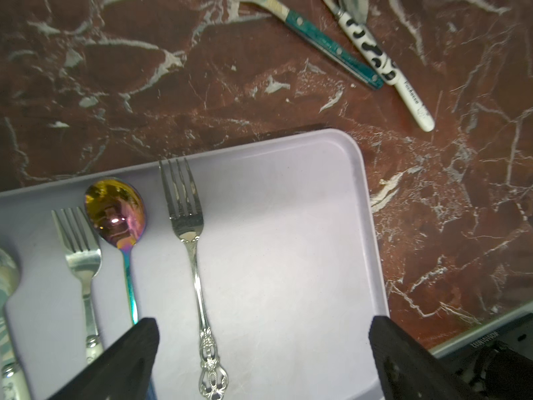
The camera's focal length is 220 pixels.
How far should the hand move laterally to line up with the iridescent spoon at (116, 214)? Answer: left 10.7 centimetres
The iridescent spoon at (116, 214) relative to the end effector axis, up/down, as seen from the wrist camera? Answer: up 0.5 centimetres
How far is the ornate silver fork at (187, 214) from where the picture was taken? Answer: 19.2 centimetres
